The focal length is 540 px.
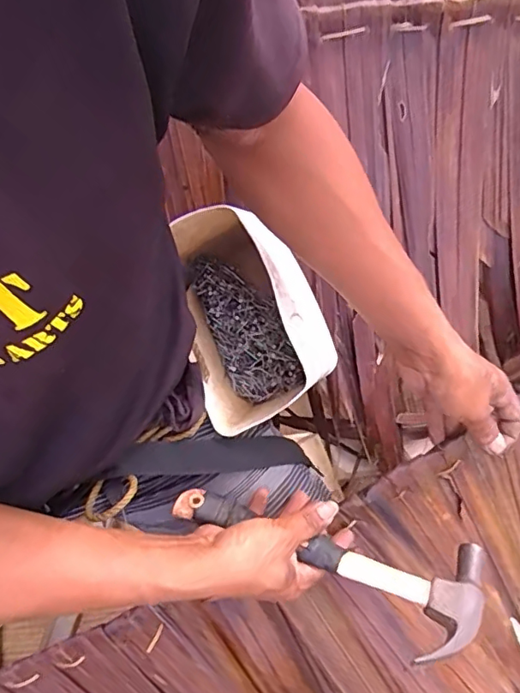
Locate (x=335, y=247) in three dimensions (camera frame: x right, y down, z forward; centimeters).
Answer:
(5.7, -7.4, 40.7)

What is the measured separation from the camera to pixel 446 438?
1.699 feet

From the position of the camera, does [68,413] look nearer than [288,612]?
Yes

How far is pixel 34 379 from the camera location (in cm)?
29.3

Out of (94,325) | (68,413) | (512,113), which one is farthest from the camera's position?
(512,113)

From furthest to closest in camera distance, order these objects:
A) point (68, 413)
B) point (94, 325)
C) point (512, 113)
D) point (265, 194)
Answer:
point (512, 113)
point (265, 194)
point (68, 413)
point (94, 325)

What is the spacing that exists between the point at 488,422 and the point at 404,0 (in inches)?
16.41

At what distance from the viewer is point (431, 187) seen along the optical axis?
0.599 meters

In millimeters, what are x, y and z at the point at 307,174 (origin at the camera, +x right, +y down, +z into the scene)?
(33, -122, 381)

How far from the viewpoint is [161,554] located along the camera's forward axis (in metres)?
0.391

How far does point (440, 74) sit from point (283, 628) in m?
0.583

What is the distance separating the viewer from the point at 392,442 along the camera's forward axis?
0.651 metres

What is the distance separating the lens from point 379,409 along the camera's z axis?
0.650 m

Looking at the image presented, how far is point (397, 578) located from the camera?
0.432 m

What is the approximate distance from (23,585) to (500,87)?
63.5 centimetres

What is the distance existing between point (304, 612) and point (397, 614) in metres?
0.096

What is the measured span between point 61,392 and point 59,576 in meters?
0.132

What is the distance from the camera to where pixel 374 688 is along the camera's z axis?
1.633 feet

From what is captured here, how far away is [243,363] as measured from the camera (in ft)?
1.881

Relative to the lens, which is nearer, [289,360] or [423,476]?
[423,476]

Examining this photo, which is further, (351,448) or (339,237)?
(351,448)

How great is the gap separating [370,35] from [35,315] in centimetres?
46.9

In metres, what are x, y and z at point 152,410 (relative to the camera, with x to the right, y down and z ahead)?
(-0.088, 0.053, 0.444)
